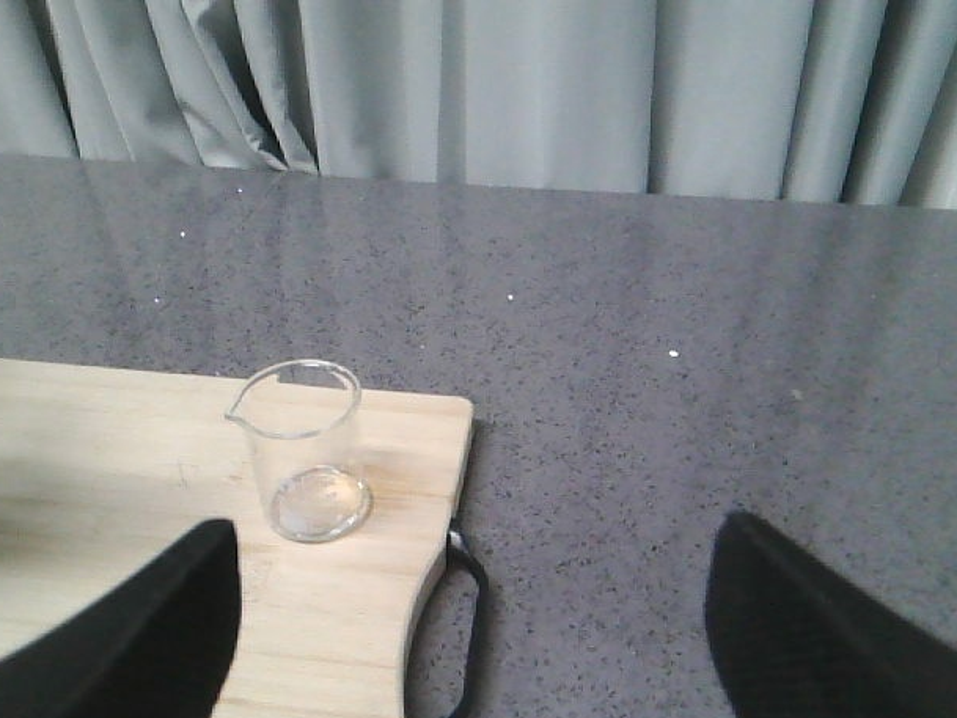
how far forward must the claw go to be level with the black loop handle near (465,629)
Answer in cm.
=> 15.0 centimetres
